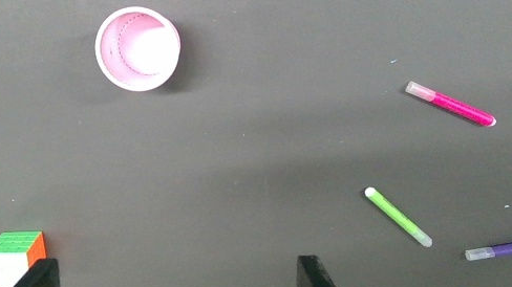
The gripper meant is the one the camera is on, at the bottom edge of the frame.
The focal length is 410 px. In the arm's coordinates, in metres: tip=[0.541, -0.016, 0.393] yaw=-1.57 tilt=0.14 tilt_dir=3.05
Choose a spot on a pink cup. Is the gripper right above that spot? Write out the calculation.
Pink cup: pixel (137, 46)
Spot straight below the gripper: (201, 111)
Gap right in the image: about -0.081 m
Gap up in the image: about 0.088 m
Image right, in the arm's axes = (cos(yaw), sin(yaw)) = (cos(-1.57), sin(-1.57)) = (0.001, -1.000)
Image up, in the arm's axes = (-sin(yaw), cos(yaw)) = (1.000, 0.001)
Move = gap right * image right + gap up * image up = -0.081 * (0.001, -1.000) + 0.088 * (1.000, 0.001) = (0.088, 0.081) m
Goal = tip + move = (0.541, -0.016) + (0.088, 0.081) = (0.629, 0.065) m
Length of the move = sqrt(0.088^2 + 0.081^2) = 0.120 m
Lined up (within 0.02 m)? 0.120 >= 0.02, so no
